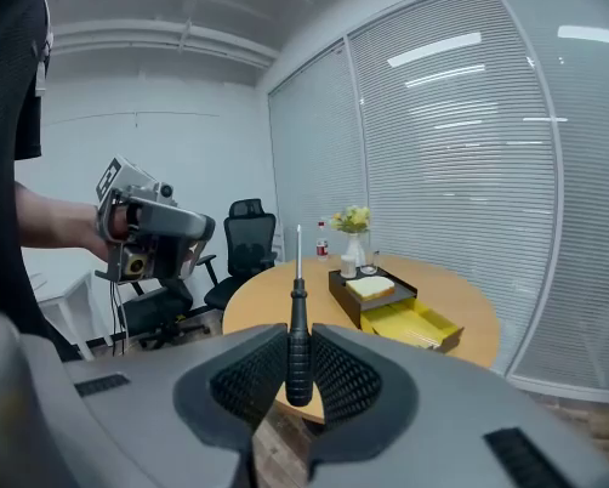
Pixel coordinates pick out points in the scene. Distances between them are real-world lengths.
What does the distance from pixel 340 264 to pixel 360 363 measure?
0.957 metres

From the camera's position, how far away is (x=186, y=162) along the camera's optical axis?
1.553 m

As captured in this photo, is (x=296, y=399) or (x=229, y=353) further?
(x=296, y=399)

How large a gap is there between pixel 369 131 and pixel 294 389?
4.440 ft

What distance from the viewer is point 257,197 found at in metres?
2.069

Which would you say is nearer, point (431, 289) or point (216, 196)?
point (431, 289)

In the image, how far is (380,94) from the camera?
925 mm

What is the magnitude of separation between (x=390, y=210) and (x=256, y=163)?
5.334ft

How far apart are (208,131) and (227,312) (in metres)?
1.944

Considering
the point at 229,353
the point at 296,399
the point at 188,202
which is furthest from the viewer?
the point at 188,202

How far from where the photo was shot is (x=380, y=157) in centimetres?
106.0

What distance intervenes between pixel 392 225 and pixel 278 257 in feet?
4.519

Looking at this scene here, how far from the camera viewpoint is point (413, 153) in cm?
90.2

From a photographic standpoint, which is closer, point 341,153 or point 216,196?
point 341,153

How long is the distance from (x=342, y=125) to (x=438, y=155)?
729 mm

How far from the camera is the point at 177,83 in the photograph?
1.322 meters

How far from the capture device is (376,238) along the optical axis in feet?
3.964

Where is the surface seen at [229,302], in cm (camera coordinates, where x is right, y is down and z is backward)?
(-28.3, 22.6, -65.4)

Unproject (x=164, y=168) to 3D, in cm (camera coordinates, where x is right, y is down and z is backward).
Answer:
(-135.6, -72.2, -142.9)

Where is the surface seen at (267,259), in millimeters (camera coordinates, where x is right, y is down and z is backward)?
(-258, 107, -1260)

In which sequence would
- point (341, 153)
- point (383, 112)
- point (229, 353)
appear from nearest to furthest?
point (229, 353) → point (383, 112) → point (341, 153)

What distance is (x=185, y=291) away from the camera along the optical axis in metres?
1.262

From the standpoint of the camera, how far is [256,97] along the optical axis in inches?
75.49
